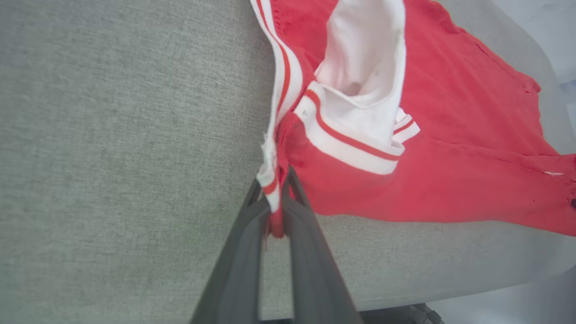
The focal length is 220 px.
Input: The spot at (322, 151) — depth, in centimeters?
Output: I'd say 11.7 centimeters.
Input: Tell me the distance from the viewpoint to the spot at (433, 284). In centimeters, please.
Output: The camera is 20.2 centimeters from the spot at (433, 284).
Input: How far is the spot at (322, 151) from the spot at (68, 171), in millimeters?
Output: Around 134 millimeters.
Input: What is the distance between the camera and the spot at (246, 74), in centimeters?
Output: The spot at (246, 74) sits about 15.1 centimeters away.
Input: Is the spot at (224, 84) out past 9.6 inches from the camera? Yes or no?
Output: No
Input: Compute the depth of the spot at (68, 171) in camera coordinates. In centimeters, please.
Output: It's roughly 11.2 centimeters from the lens.
